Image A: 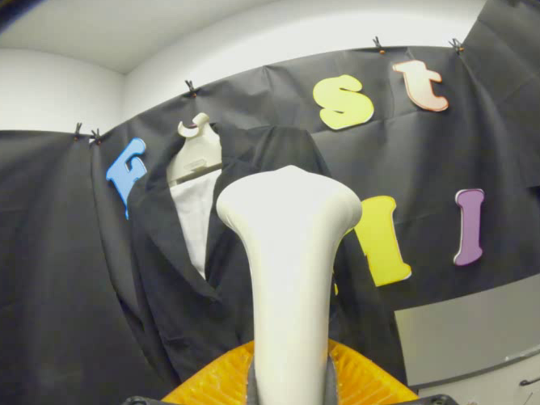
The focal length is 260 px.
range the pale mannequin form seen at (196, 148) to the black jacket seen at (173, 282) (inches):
11
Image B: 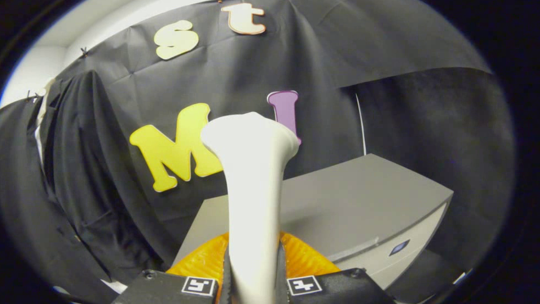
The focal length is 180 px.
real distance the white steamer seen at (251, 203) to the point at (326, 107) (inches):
27
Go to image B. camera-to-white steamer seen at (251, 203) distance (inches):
5
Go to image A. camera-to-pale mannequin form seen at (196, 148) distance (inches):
19
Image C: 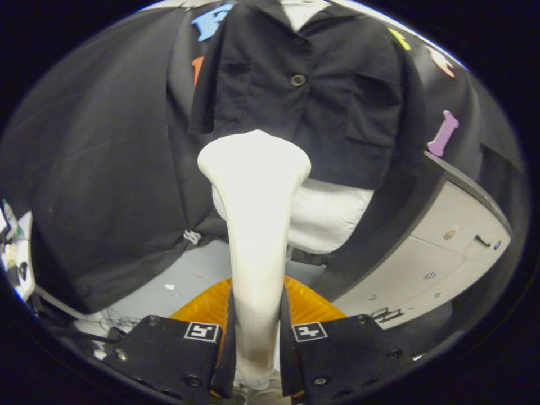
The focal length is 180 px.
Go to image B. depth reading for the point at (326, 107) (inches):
28
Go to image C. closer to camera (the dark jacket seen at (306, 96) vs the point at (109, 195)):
dark jacket seen at (306, 96)
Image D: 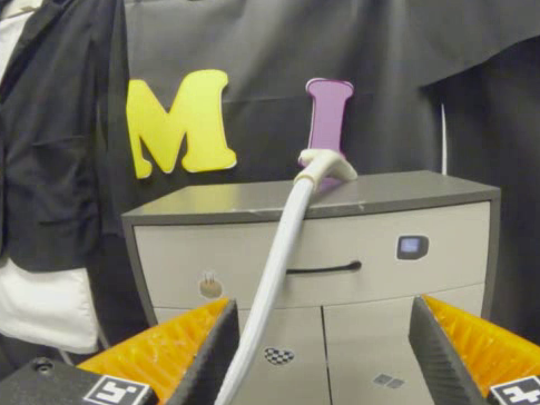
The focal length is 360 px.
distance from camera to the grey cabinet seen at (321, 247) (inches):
18
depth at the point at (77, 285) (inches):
20
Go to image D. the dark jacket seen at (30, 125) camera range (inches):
20
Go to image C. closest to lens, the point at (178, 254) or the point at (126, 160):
point at (126, 160)
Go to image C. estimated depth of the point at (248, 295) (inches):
4
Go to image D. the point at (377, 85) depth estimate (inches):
38
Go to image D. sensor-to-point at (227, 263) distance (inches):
19
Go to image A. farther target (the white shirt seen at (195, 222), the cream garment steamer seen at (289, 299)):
white shirt
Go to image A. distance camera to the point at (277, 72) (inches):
37
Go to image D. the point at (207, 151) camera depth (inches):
39
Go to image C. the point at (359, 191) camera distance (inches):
12
